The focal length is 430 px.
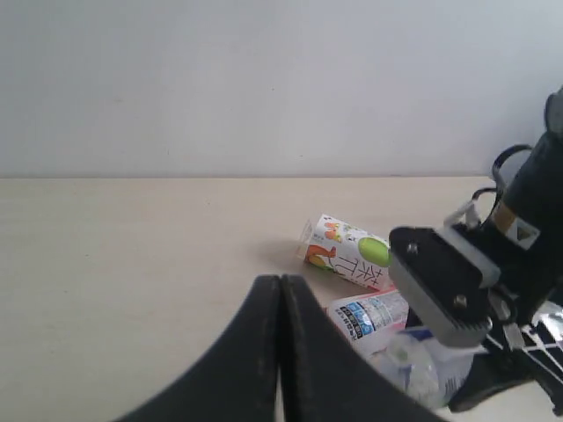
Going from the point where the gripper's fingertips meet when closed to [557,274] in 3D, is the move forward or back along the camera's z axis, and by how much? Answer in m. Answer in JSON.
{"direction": "forward", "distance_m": 0.111}

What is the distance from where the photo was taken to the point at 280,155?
801mm

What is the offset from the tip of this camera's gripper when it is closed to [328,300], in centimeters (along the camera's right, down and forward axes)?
(6.1, 10.9, 44.1)

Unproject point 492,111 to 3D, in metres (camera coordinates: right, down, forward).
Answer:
(0.470, -0.178, 0.968)

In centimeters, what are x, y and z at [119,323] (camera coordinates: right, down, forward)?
(-16.7, 13.7, 45.2)

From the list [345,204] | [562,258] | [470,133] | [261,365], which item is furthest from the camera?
[470,133]

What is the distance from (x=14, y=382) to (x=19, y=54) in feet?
1.261

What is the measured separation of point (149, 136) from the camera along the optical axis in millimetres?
673

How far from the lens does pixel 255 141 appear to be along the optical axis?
2.493 ft

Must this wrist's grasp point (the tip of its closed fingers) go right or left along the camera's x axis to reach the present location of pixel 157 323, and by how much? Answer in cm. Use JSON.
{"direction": "left", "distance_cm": 13.2}

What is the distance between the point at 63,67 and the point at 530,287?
57.3 centimetres

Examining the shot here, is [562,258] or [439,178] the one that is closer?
[562,258]

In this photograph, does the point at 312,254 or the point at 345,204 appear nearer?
the point at 312,254

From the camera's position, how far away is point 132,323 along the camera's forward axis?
456 mm

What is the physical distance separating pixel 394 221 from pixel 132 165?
462 mm

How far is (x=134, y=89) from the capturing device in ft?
2.037

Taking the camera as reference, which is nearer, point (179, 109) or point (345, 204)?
point (179, 109)

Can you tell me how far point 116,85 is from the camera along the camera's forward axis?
1.995ft

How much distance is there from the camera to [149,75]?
61.8cm

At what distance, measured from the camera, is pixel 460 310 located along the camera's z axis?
0.739 ft

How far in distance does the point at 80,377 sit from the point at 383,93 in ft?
2.169

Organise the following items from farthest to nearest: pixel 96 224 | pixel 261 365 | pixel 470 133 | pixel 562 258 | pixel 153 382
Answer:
pixel 470 133, pixel 96 224, pixel 153 382, pixel 562 258, pixel 261 365

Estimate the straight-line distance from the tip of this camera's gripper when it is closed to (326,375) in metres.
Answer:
0.049

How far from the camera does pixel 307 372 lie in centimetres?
7.2

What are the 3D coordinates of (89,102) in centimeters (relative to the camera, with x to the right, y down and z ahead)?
(-26.5, -12.4, 60.7)

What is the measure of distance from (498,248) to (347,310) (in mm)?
229

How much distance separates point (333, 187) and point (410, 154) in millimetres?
224
